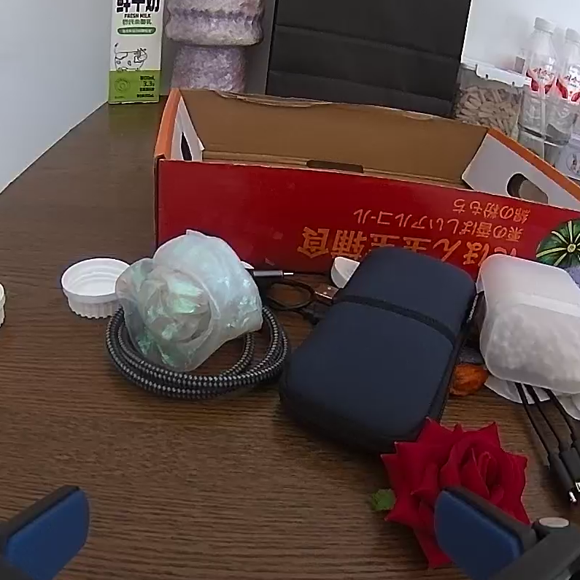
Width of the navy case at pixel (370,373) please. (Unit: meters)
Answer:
Maybe 0.066 meters.
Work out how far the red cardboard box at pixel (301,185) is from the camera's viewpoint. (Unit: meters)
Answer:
Close to 0.309 meters.
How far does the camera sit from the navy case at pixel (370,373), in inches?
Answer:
The navy case at pixel (370,373) sits about 9.2 inches away.
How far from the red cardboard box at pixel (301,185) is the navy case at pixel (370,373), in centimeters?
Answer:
Just about 13.3 centimeters.
